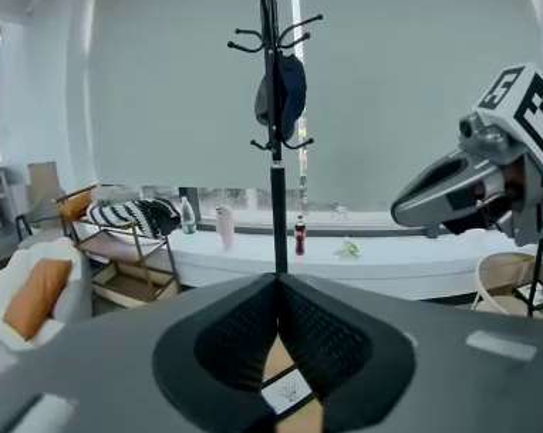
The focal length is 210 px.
**Question:** which one is more distant the spot at pixel (302, 98) or the spot at pixel (186, 100)
**Answer:** the spot at pixel (186, 100)

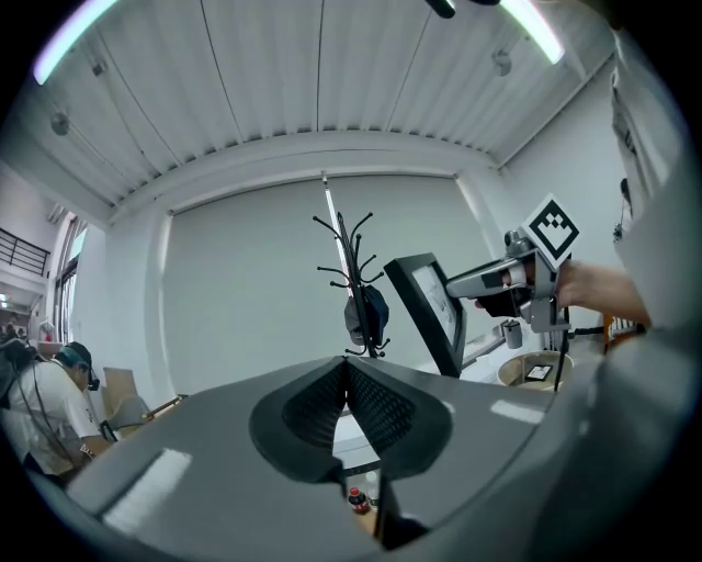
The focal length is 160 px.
**Question:** which one is more distant the spot at pixel (398, 208) or the spot at pixel (342, 311)
**Answer:** the spot at pixel (398, 208)

